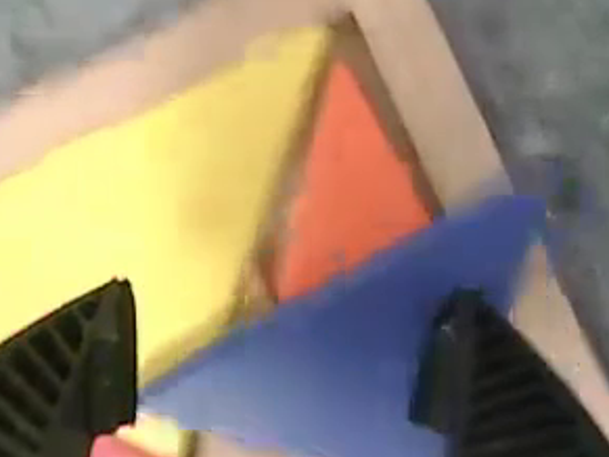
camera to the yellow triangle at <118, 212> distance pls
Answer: about 14.2 cm
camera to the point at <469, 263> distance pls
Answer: about 13.1 cm
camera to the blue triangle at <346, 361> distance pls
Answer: about 13.4 cm
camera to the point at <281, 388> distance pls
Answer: about 13.6 cm
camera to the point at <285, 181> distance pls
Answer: about 13.8 cm
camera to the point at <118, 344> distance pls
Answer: about 11.1 cm
